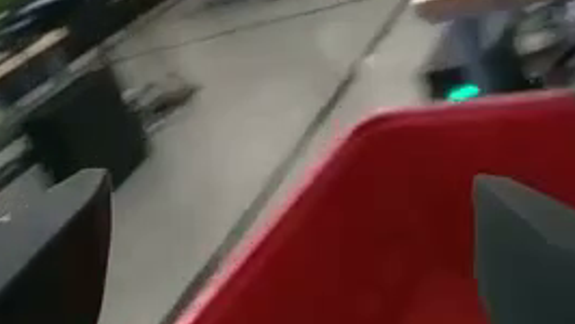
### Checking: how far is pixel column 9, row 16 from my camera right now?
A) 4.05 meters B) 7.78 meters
A) 4.05 meters

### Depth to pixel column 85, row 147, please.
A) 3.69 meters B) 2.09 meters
A) 3.69 meters

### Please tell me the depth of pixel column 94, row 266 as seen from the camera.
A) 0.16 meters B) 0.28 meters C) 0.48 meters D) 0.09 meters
D) 0.09 meters

